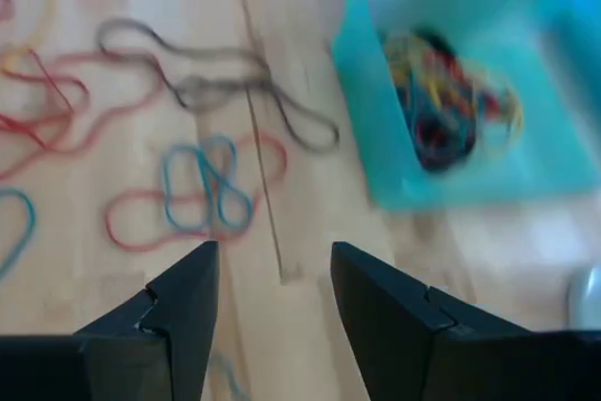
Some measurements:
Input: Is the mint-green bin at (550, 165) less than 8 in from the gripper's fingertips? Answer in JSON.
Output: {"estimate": false}
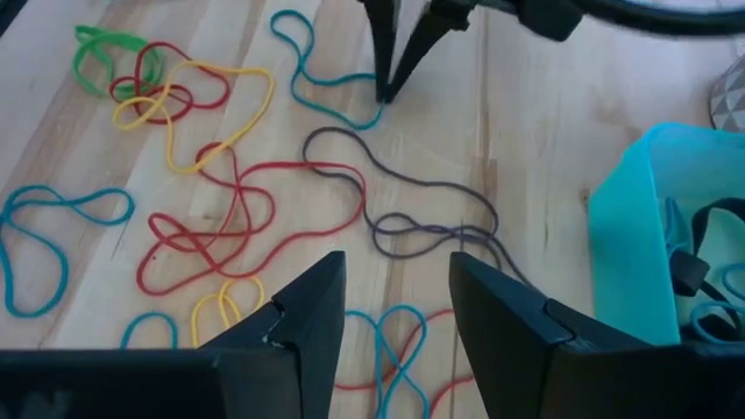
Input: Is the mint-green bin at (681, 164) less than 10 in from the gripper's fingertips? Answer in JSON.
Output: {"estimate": true}
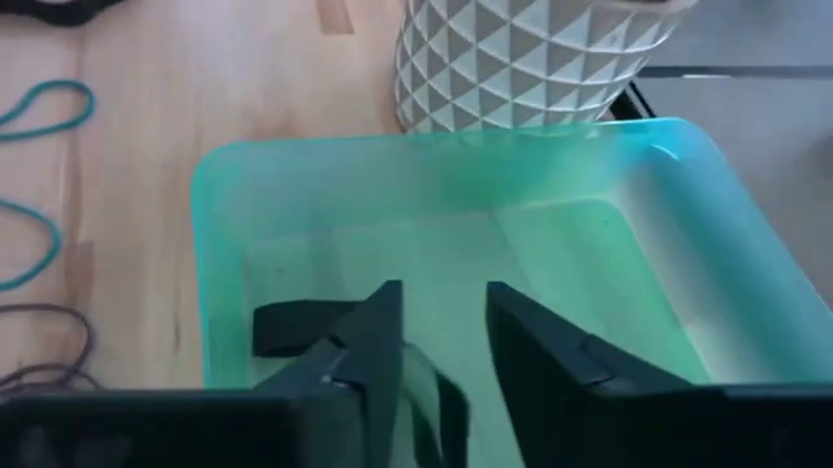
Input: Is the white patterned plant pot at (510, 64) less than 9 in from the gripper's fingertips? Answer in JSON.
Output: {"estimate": true}
